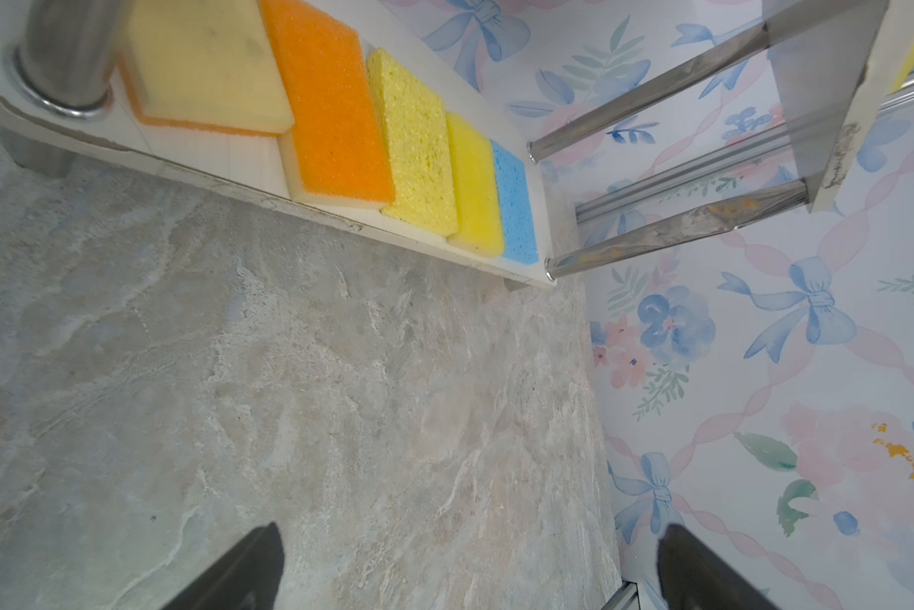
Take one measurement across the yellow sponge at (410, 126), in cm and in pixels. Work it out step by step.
Physical size: about 12.5 cm
Endpoints: (405, 68), (420, 227)
Size in the image = sqrt((420 - 405)^2 + (227 - 68)^2) = 160 px
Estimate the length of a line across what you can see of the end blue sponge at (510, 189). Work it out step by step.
Physical size: about 12.4 cm
Endpoints: (505, 150), (521, 263)
Size in the image = sqrt((521 - 505)^2 + (263 - 150)^2) = 114 px
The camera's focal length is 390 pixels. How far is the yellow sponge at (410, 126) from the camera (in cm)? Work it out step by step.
Depth = focal length * physical size / size in the image = 390 * 12.5 / 160 = 30.5 cm
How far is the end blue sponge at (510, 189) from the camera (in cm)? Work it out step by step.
Depth = focal length * physical size / size in the image = 390 * 12.4 / 114 = 42.4 cm
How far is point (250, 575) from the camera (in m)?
0.080
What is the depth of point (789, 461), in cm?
64.0
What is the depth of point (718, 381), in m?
0.721
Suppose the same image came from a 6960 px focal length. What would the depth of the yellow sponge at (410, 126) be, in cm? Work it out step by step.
Depth = focal length * physical size / size in the image = 6960 * 12.5 / 160 = 543.8 cm
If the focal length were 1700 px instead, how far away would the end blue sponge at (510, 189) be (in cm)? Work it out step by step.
Depth = focal length * physical size / size in the image = 1700 * 12.4 / 114 = 184.9 cm
